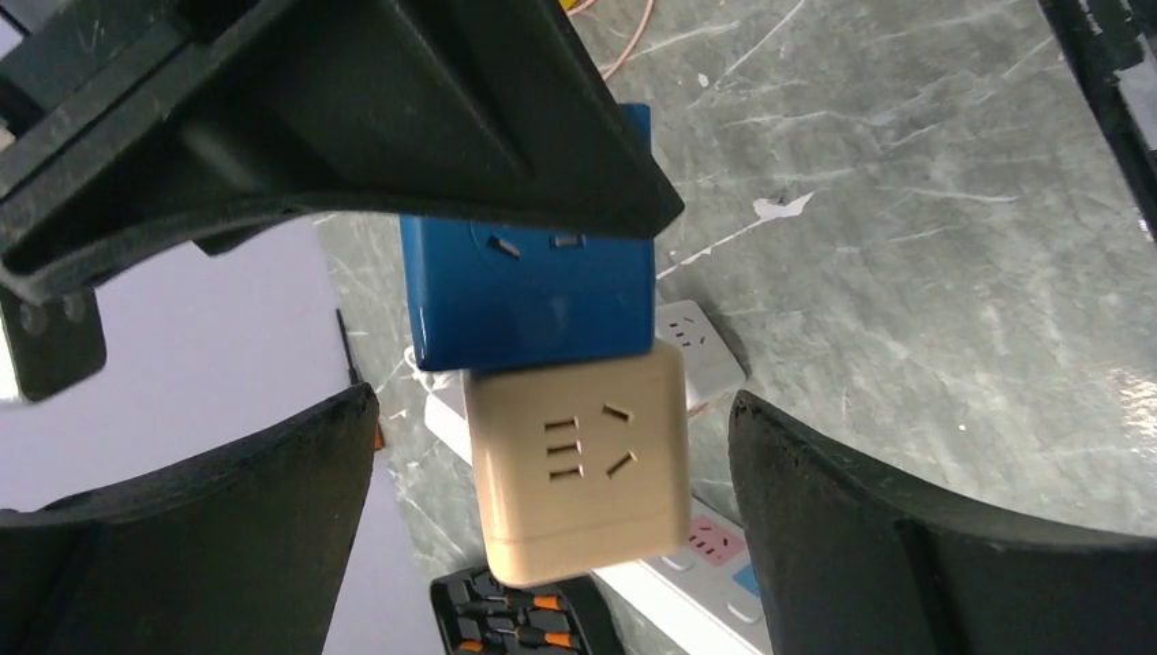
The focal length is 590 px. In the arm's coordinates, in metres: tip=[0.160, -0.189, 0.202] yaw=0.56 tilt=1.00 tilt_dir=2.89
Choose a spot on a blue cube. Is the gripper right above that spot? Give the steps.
Blue cube: at (528, 296)
Where the gripper would land: (552, 400)
Error right in the picture ~ 0.002 m
Error up in the picture ~ 0.028 m
Picture right, in the arm's axes = (cos(yaw), sin(yaw)) = (cos(0.56), sin(0.56)) = (0.847, 0.531)
Picture up, in the arm's axes = (-sin(yaw), cos(yaw)) = (-0.531, 0.847)
Move = error right * picture right + error up * picture up = 0.002 * (0.847, 0.531) + 0.028 * (-0.531, 0.847) = (-0.013, 0.025) m
New position = tip + move = (0.160, -0.189) + (-0.013, 0.025) = (0.147, -0.164) m
Length of the move = sqrt((-0.013)**2 + 0.025**2) = 0.028 m
Lined up (within 0.02 m)? 0.028 >= 0.02, so no
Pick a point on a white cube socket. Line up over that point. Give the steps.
White cube socket: at (712, 371)
Where the gripper would land: (552, 400)
Error right in the picture ~ -0.061 m (measured parallel to the ground, though from here the point appears right of the landing spot)
Error up in the picture ~ -0.039 m (measured parallel to the ground, though from here the point appears above the landing spot)
Picture right, in the arm's axes = (cos(yaw), sin(yaw)) = (cos(0.56), sin(0.56)) = (0.847, 0.531)
Picture up, in the arm's axes = (-sin(yaw), cos(yaw)) = (-0.531, 0.847)
Move = error right * picture right + error up * picture up = -0.061 * (0.847, 0.531) + (-0.039) * (-0.531, 0.847) = (-0.031, -0.065) m
New position = tip + move = (0.160, -0.189) + (-0.031, -0.065) = (0.129, -0.254) m
Length of the move = sqrt((-0.031)**2 + (-0.065)**2) = 0.072 m
Lined up already (within 0.02 m)? 0.072 >= 0.02, so no
